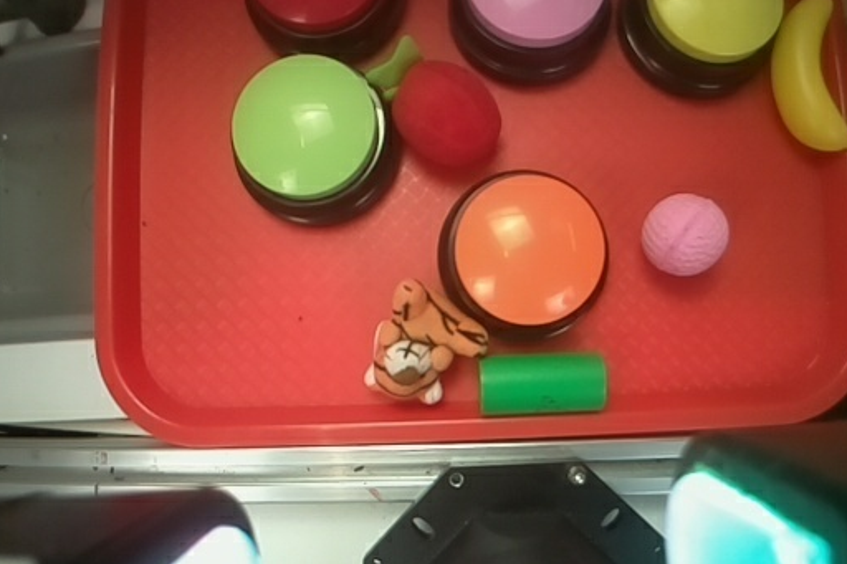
Please work out how wide the ball near [685, 235] is. Report lengths in centimeters.
That'd be about 4.1 centimetres.

Can I get the width of the orange button near [525, 248]? Report lengths in centimeters.
7.8 centimetres or so.

